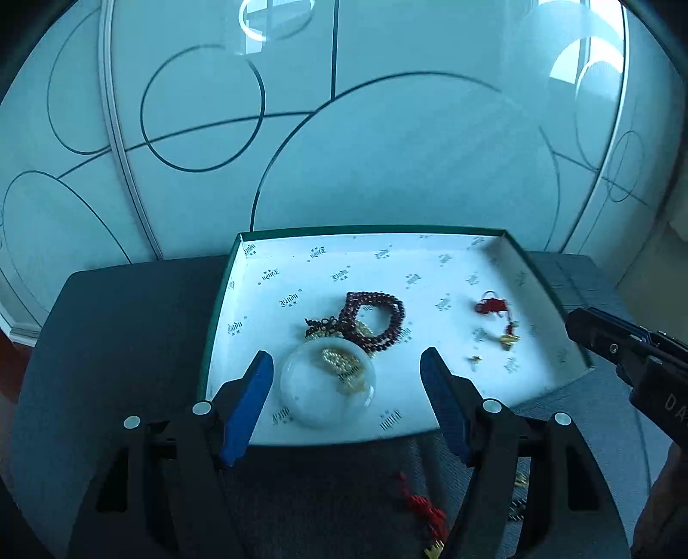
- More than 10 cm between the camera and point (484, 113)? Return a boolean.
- True
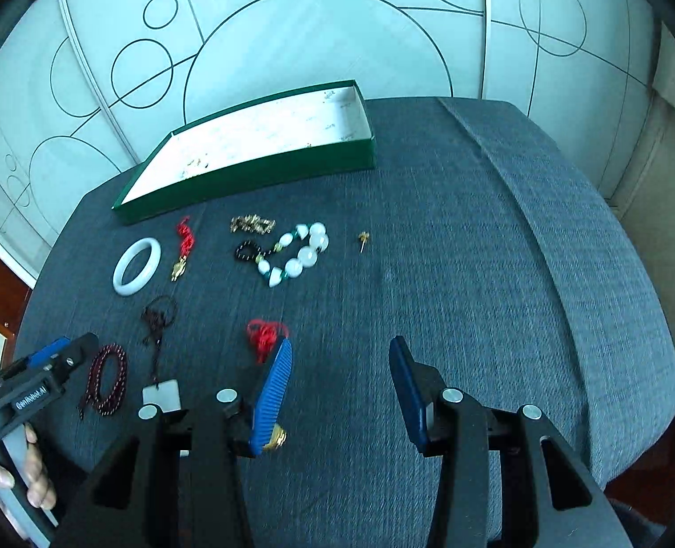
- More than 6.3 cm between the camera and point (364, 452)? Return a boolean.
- True
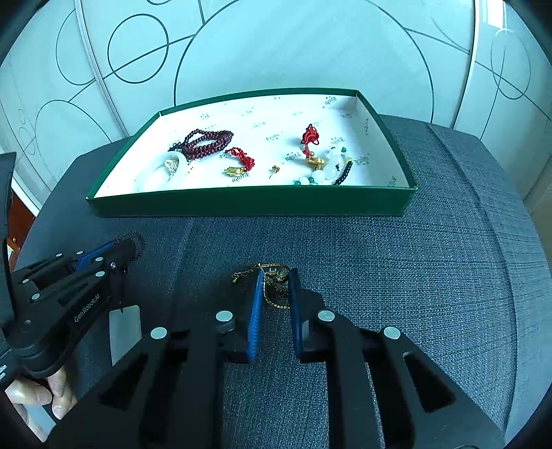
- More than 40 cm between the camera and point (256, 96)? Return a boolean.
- False
